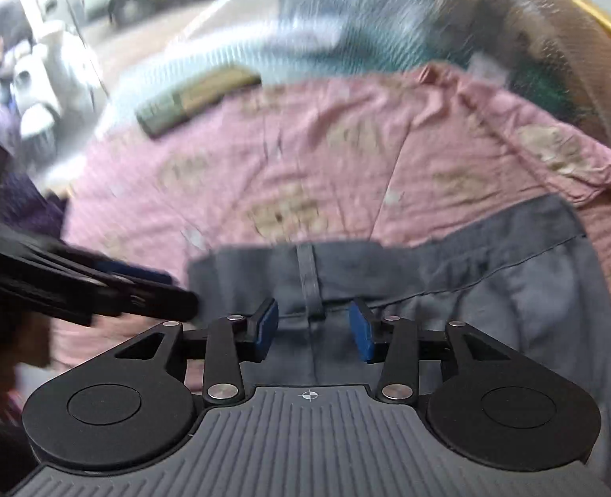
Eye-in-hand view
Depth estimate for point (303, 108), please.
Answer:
Roughly 362 millimeters.
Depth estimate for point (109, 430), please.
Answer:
Roughly 41 millimeters.
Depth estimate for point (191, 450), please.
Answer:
Roughly 42 millimeters.
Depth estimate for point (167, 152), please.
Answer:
Roughly 337 millimeters.
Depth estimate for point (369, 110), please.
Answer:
Roughly 362 millimeters.
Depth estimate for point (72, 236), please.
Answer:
Roughly 278 millimeters.
